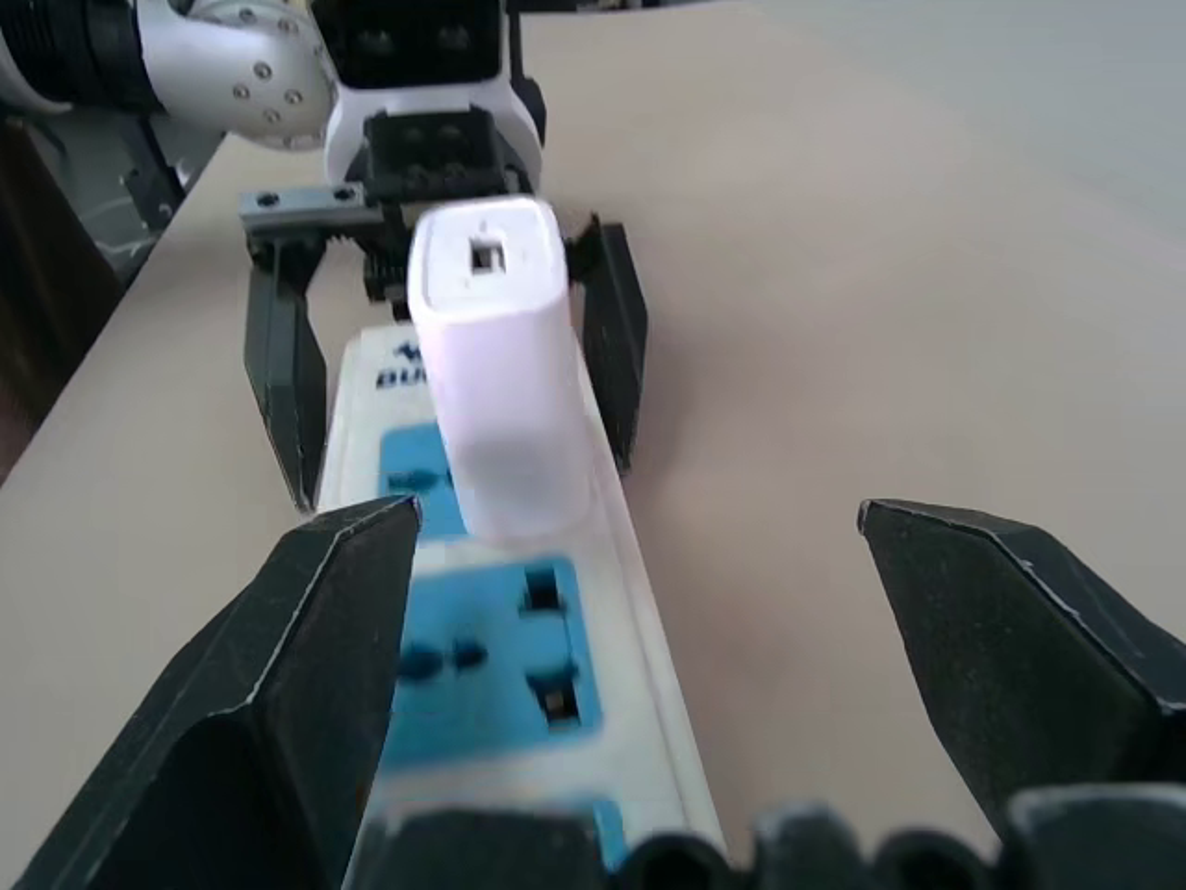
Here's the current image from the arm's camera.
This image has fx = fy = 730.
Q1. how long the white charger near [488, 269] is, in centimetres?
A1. about 6 centimetres

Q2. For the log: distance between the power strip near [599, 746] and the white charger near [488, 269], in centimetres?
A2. about 8 centimetres

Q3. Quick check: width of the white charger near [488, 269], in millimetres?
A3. about 25 millimetres

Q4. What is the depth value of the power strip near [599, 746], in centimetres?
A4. about 11 centimetres

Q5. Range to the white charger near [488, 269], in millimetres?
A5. about 123 millimetres

